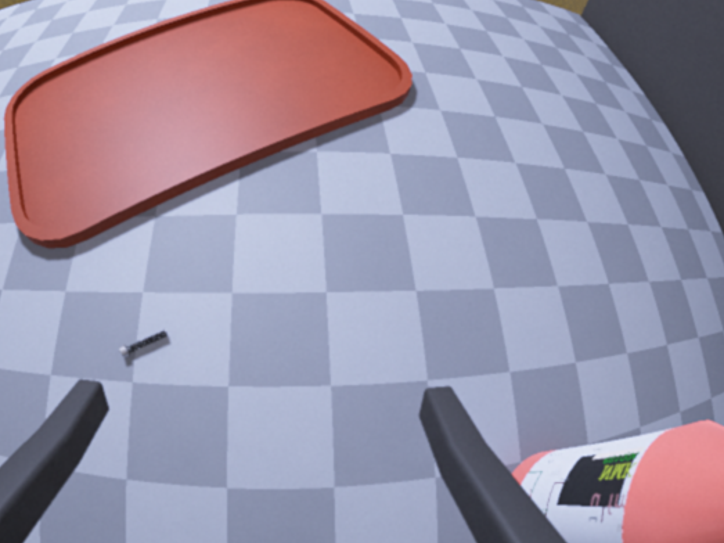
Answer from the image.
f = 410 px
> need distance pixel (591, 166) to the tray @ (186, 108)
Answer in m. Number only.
0.312
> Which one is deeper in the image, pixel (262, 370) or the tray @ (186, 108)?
tray @ (186, 108)
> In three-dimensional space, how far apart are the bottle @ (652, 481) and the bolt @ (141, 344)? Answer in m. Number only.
0.210
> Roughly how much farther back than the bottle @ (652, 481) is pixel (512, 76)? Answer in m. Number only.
0.236
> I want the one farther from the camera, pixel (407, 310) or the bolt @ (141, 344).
pixel (407, 310)
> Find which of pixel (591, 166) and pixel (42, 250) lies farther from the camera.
pixel (591, 166)
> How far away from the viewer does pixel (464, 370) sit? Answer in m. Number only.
0.197
